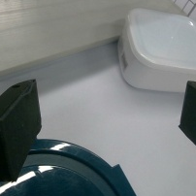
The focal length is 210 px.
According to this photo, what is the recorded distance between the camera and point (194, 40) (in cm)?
30.1

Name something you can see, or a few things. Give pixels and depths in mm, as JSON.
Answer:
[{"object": "white tub", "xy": [166, 50], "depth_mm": 270}]

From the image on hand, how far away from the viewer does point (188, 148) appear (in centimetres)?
27.5

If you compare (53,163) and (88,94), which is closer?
(53,163)

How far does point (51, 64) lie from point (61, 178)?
182 mm

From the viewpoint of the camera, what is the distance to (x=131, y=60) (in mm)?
274

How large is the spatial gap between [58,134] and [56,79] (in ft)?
0.264

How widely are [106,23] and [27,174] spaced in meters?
0.275

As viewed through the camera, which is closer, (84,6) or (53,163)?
(53,163)

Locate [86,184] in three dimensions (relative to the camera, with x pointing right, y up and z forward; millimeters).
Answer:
(-9, -64, 154)

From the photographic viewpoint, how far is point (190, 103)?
0.101 m

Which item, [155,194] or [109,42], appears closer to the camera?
[155,194]

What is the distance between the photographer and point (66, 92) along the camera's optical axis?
0.276 meters

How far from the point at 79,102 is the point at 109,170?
124 mm

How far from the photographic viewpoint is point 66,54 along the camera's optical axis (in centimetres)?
29.8

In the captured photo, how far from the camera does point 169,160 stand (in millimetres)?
259

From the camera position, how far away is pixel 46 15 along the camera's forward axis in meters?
0.323

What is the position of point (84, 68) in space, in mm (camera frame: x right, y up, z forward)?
(-19, 43, 308)
